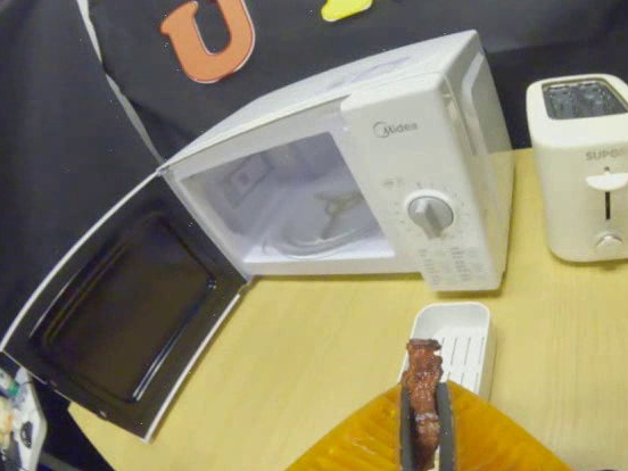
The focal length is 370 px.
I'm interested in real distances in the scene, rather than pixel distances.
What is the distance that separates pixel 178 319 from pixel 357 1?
2.317 feet

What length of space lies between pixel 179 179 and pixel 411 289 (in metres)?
0.365

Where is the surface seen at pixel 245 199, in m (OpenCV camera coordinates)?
(-0.123, -0.070, 0.633)

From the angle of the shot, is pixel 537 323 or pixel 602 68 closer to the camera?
pixel 537 323

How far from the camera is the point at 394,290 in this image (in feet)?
1.402

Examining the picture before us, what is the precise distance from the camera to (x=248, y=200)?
25.14 inches

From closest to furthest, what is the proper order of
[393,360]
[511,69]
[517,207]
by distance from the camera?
[393,360]
[517,207]
[511,69]

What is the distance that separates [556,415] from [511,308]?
136 mm

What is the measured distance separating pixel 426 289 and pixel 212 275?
13.01 inches

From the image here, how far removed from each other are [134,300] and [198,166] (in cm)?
22.6

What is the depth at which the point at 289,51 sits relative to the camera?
70.9cm

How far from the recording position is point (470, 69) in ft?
1.036

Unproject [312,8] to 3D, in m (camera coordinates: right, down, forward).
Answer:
(-0.040, -0.522, 0.617)

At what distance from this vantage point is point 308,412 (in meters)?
0.344

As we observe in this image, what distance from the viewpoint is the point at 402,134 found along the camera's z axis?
25.8 cm

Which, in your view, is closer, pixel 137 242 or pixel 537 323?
pixel 537 323

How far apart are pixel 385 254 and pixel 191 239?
29.5 cm

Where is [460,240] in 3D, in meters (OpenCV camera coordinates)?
(0.129, 0.005, 0.305)

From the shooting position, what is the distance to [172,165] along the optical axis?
489 millimetres

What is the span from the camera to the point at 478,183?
0.277m

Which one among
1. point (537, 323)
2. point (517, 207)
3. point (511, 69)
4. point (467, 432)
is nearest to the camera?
point (467, 432)

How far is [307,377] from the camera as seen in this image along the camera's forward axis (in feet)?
1.266
